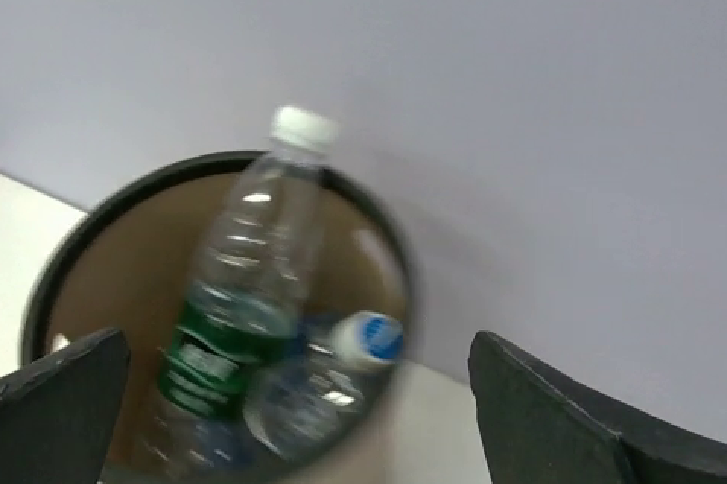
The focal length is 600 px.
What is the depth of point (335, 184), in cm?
32.4
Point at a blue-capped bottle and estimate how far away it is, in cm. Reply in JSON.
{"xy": [303, 401], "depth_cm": 31.1}
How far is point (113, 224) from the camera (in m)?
0.33
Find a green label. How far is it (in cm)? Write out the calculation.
Position in the image: (212, 363)
Edge pixels: (201, 416), (234, 328)
Span in pixels = sqrt((234 - 201)^2 + (416 - 328)^2) = 94 px
Physical span ≈ 5.0 cm
Distance = focal length * physical span / span in pixels = 600 * 5.0 / 94 = 31.9 cm
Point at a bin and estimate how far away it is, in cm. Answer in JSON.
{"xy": [117, 271], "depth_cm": 34.0}
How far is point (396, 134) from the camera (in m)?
0.35
